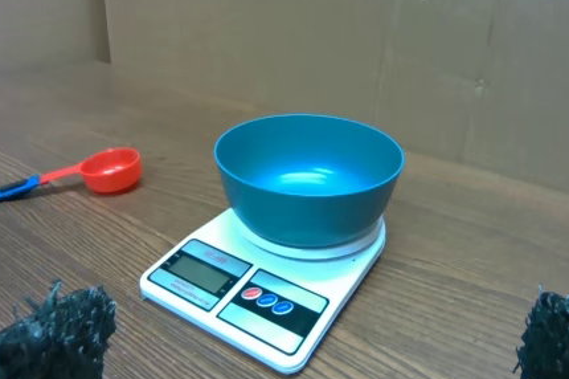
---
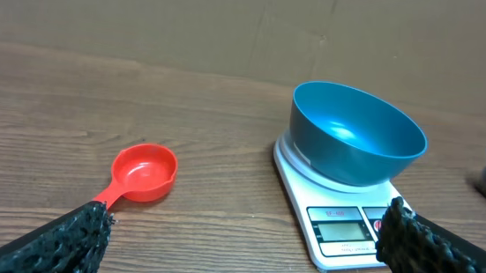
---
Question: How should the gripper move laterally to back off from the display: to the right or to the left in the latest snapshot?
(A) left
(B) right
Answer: (A)

